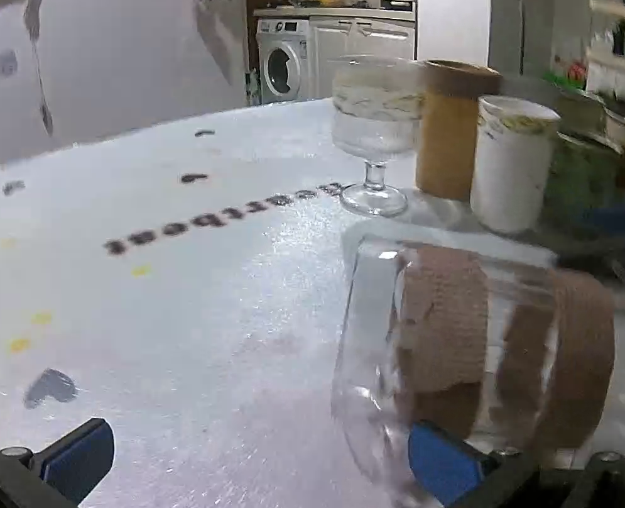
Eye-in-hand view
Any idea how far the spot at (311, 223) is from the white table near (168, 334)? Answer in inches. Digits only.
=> 6.2
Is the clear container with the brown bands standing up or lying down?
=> Lying on its side
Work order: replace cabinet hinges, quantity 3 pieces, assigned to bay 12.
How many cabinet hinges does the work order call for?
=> The work order calls for 3 pieces.
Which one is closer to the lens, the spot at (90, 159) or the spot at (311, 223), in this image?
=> spot at (311, 223)
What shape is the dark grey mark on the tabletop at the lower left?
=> A heart
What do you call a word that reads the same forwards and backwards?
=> A word that reads the same in both directions is called a palindrome.
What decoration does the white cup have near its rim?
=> It has a greenish and yellowish patterned band around the top.
